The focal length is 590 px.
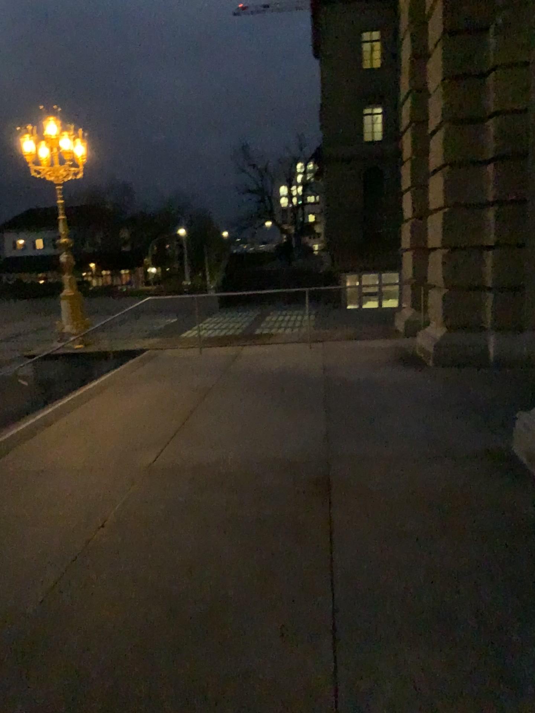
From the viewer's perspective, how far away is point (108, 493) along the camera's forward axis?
3.96 metres

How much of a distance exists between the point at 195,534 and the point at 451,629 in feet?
4.84

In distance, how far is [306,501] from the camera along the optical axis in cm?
369

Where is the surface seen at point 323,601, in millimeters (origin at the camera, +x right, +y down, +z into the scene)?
(253, 1124, 2639)

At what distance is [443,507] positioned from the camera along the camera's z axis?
3.49 m

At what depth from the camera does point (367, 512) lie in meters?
3.48

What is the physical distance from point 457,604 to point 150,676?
4.29 feet

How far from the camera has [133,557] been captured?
122 inches

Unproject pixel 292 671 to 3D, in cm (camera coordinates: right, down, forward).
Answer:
(10, 121, 222)

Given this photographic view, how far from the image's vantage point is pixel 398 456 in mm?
4332

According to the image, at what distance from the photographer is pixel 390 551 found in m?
3.02

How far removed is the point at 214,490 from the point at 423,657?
6.32 feet

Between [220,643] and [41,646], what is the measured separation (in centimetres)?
74

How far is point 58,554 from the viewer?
3184 millimetres

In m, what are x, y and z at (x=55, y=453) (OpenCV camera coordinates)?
(-1.71, 0.85, 4.82)

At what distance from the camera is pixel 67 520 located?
141 inches
